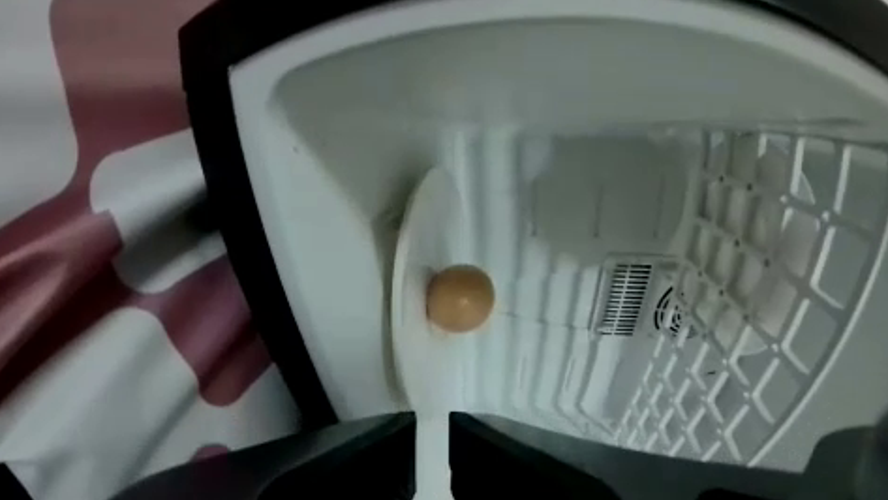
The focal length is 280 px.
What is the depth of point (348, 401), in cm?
11.0
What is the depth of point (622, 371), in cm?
29.8
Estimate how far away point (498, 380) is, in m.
0.350
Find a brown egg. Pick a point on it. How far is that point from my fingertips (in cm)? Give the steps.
Where the fingertips would meet: pixel (456, 409), depth ≈ 11.0 cm
Brown egg: pixel (460, 296), depth ≈ 15.1 cm
Ahead = object depth - fingertip depth = 15.1 - 11.0 = 4.1 cm
Right of the fingertips ≈ 0.5 cm
Down from the fingertips ≈ -4.4 cm
Straight-line distance = sqrt(ahead^2 + right^2 + down^2) = sqrt(4.1^2 + 0.5^2 + (-4.4)^2) = 6.0 cm
